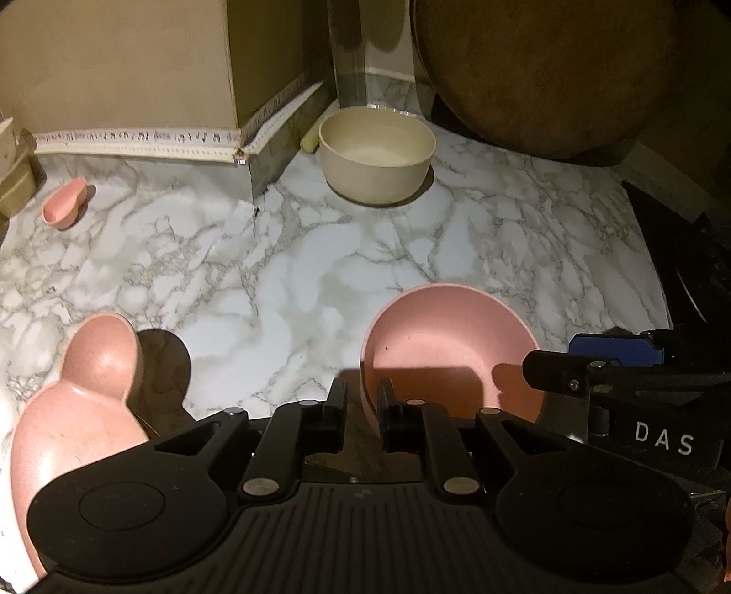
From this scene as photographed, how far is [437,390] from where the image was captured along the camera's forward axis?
8.16 inches

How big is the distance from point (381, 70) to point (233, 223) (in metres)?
0.300

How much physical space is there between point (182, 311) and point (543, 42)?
0.463m

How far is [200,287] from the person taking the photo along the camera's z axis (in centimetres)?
25.8

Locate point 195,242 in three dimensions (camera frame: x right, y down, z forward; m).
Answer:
(-0.151, -0.056, 0.281)

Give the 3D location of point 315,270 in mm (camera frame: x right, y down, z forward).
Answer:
(-38, -28, 277)

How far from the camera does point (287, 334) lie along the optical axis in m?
0.245

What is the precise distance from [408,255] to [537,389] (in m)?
0.162

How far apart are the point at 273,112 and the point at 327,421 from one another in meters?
0.313

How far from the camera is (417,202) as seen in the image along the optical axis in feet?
1.091

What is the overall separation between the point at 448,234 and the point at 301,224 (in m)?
0.138

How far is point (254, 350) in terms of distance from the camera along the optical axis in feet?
0.777

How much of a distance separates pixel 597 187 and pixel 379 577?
56.4 cm

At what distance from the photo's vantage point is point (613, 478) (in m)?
0.051

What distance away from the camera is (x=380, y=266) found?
0.935ft

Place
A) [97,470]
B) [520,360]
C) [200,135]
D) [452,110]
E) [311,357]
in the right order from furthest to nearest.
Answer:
[452,110] > [200,135] > [311,357] > [520,360] > [97,470]

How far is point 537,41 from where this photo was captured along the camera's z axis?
262 millimetres

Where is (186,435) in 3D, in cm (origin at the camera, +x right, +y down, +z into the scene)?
(-4.6, 3.4, 7.6)

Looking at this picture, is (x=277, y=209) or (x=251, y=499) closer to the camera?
(x=251, y=499)

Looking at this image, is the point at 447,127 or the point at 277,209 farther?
the point at 447,127

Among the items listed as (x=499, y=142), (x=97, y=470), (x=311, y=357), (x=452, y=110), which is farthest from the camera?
(x=499, y=142)

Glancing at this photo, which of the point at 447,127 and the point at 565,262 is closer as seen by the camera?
the point at 565,262

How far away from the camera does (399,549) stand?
0.143ft
